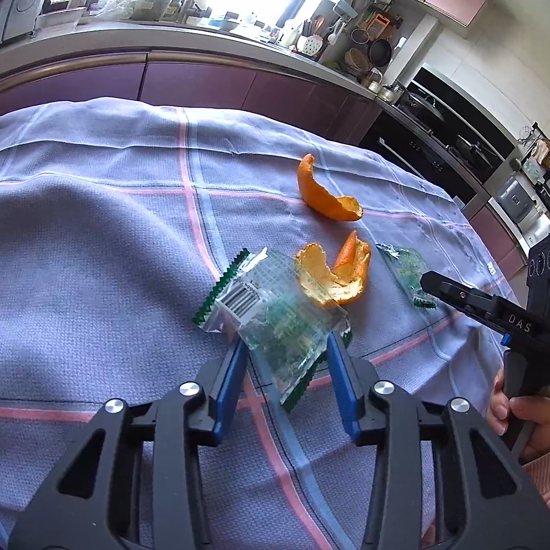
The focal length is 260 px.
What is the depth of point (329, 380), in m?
0.14
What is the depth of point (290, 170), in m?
0.26
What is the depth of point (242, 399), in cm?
11.2
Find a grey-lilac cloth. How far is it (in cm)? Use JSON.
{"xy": [94, 220], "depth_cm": 11.8}
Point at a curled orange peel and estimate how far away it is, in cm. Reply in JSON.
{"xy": [342, 209], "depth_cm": 21.8}
